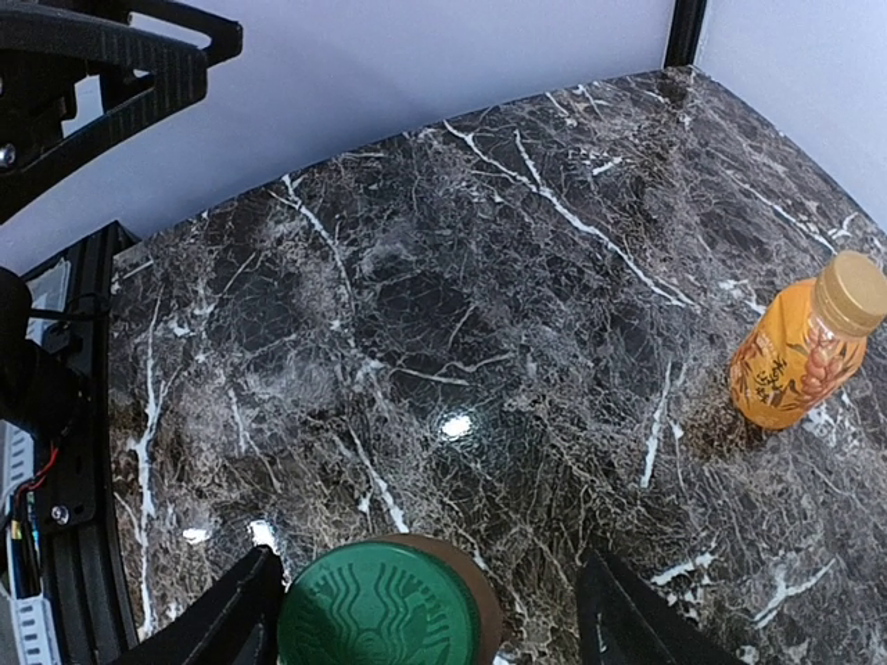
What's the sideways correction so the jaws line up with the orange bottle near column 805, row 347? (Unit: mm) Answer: 186 millimetres to the right, approximately.
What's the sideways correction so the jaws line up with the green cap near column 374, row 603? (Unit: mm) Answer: 11 millimetres to the left, approximately.
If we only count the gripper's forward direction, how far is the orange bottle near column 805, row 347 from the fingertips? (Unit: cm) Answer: 10.3 centimetres ahead.
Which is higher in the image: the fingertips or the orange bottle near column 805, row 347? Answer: In the image, the orange bottle near column 805, row 347 appears higher than the fingertips.
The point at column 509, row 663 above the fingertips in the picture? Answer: No.
